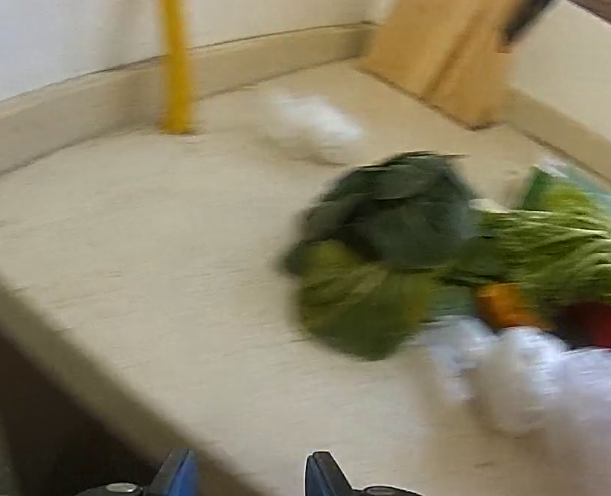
Report the depth value at the surface at (505, 18).
A: 495 mm
B: 272 mm
=> A
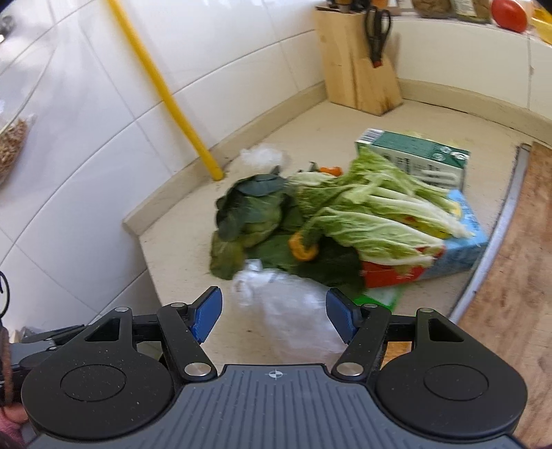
Report the depth value at the surface at (213, 41).
A: 354 mm
B: 775 mm
C: 1696 mm
=> A
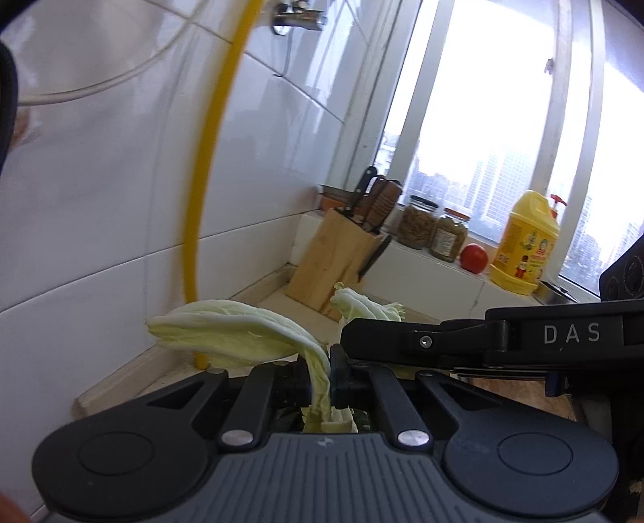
Report the depth value at the surface at (277, 123).
A: 138 mm
B: 754 mm
C: 243 mm
D: 428 mm
=> D
